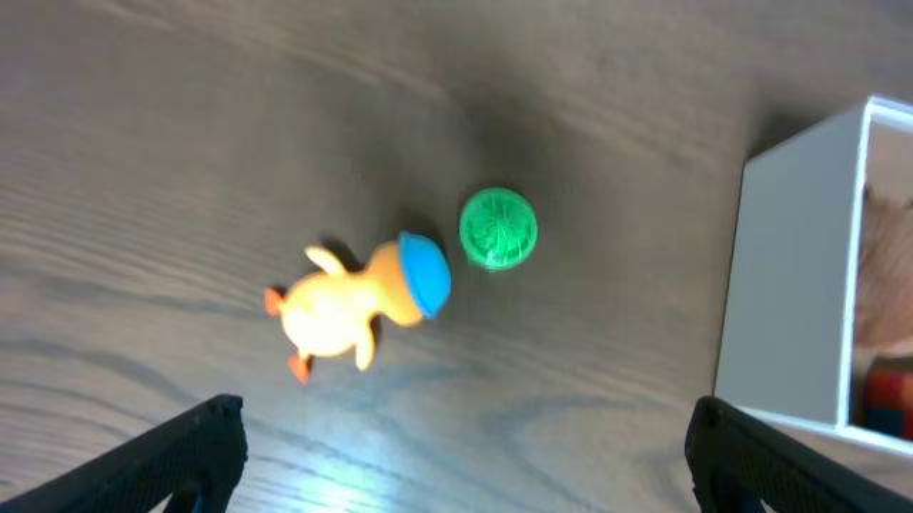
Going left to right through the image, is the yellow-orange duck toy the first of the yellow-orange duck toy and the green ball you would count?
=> yes
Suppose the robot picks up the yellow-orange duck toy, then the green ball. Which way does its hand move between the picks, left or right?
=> right
